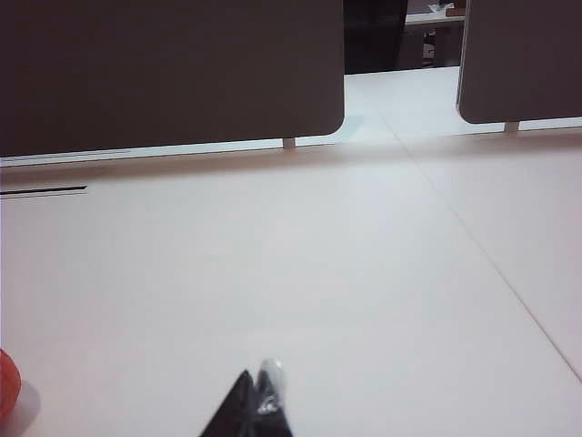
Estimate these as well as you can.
[request] Determine the axial distance between the fingertips and the orange. I need it in cm.
[reply] 10.1 cm along the approach axis.
